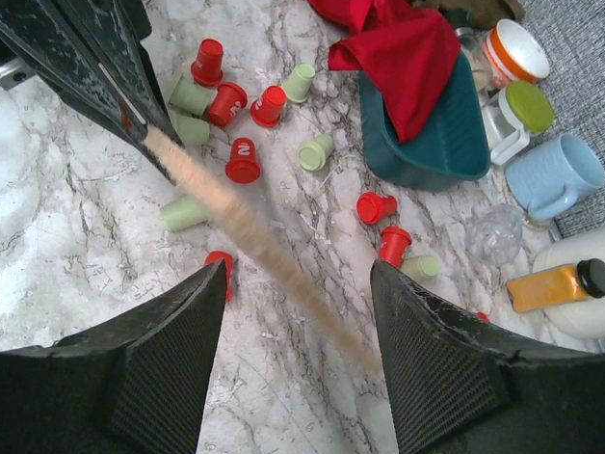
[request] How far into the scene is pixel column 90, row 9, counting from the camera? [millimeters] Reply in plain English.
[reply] Seen from the camera, pixel column 90, row 9 lies at a depth of 143mm.
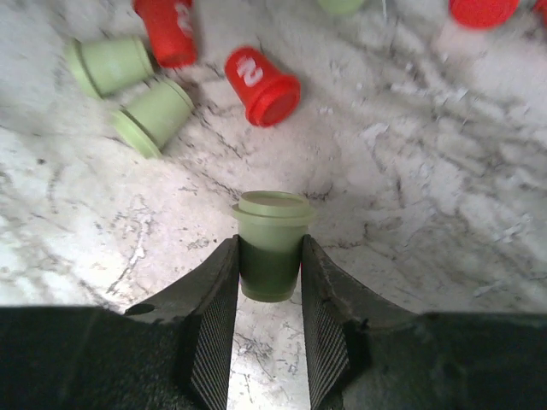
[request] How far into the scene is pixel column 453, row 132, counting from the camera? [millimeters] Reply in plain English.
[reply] Seen from the camera, pixel column 453, row 132 lies at a depth of 209mm.
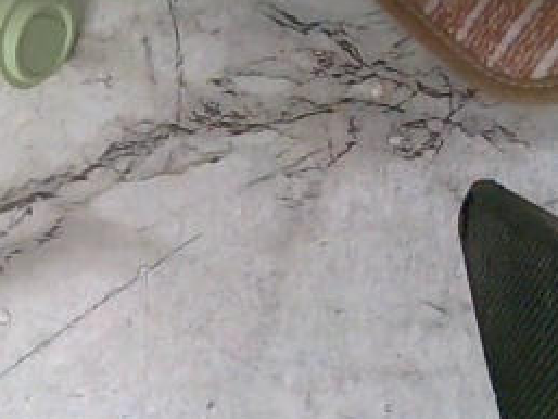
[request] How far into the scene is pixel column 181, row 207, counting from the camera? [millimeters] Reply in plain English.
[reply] Seen from the camera, pixel column 181, row 207 lies at a depth of 288mm.
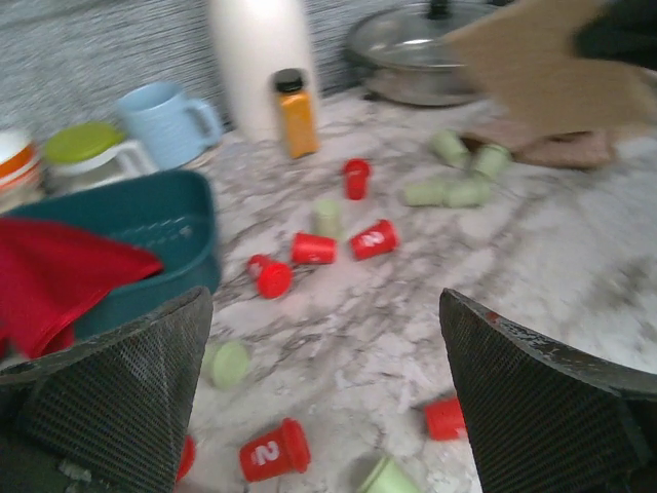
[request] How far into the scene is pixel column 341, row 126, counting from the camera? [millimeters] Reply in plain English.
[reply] Seen from the camera, pixel column 341, row 126 lies at a depth of 598mm.
